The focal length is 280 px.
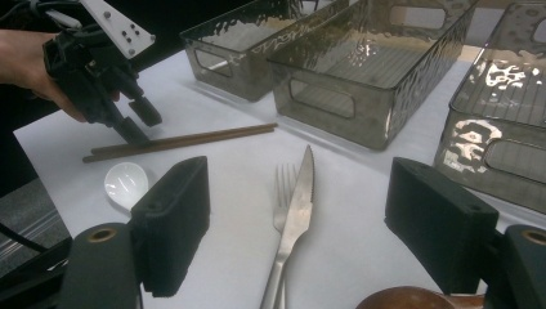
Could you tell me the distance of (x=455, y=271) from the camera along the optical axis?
0.236 ft

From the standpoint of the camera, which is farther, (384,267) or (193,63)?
(193,63)

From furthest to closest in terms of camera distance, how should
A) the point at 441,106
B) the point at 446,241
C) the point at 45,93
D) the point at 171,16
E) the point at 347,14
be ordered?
the point at 171,16 > the point at 347,14 > the point at 441,106 > the point at 45,93 > the point at 446,241

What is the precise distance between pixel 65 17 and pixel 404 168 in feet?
1.133

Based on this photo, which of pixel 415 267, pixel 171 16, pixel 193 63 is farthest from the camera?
pixel 171 16

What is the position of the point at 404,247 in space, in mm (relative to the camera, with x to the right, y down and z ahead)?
(104, 73, 218)

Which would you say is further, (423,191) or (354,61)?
(354,61)

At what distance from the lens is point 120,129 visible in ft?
1.070

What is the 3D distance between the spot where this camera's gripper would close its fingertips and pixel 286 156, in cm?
20.1

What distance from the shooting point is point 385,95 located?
0.246m

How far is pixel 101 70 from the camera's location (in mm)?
301

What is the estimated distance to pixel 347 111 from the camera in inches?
11.86

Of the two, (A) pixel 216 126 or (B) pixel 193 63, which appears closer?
(A) pixel 216 126

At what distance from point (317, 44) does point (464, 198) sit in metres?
0.357

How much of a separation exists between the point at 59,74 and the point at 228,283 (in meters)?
0.250

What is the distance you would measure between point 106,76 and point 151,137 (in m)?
0.094

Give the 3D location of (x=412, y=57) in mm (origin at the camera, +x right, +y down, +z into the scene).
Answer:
(213, -148, 424)

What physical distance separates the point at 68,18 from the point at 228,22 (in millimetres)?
263

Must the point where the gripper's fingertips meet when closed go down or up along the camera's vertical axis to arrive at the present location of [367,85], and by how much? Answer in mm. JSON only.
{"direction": "up", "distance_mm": 69}

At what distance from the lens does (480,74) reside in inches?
14.25

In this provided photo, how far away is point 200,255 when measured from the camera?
0.241 m

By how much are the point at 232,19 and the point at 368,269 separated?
0.454m

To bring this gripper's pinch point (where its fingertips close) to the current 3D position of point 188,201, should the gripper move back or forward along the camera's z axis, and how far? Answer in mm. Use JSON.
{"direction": "back", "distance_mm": 36}

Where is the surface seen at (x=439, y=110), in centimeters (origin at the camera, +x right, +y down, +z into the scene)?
(19.7, -5.3, 32.9)

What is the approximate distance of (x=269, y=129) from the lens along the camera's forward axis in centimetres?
34.9

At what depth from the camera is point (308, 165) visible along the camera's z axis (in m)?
0.270

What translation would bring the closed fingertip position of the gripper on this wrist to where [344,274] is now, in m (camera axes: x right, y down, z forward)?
(0.045, 0.084, 0.098)
